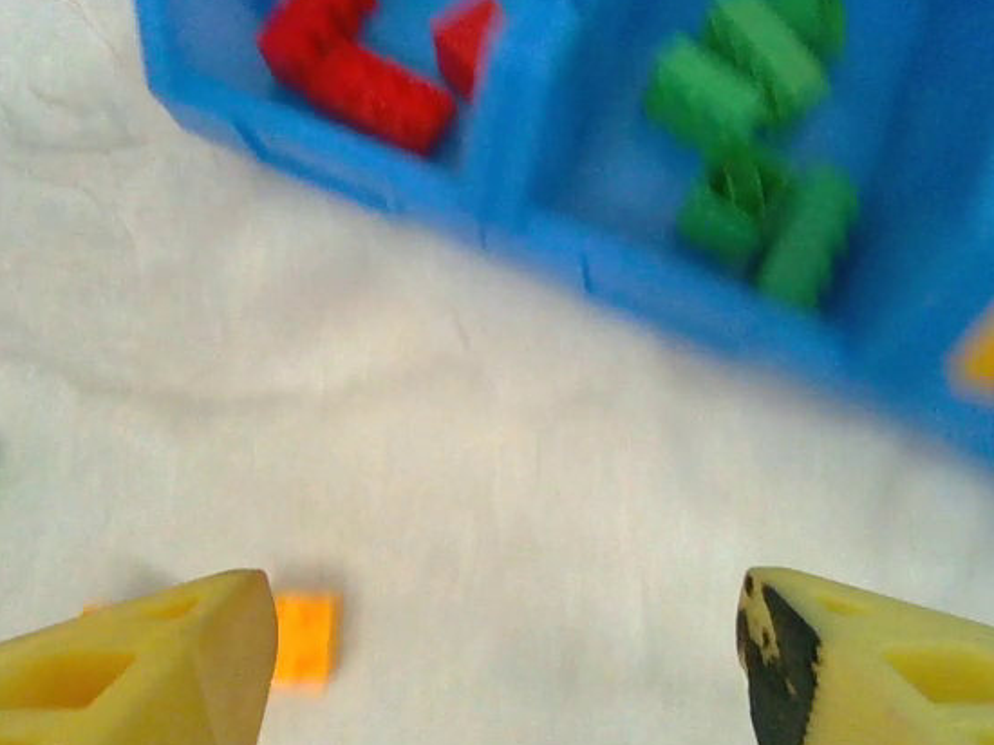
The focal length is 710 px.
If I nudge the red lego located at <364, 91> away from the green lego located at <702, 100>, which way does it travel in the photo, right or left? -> Left
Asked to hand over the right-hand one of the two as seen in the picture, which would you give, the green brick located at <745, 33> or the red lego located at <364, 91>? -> The green brick
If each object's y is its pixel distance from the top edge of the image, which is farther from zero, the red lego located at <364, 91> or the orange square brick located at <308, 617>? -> The orange square brick
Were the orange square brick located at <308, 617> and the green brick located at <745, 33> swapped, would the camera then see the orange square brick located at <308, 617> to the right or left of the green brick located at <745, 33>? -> Right
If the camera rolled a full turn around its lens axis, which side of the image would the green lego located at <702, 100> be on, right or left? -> Right
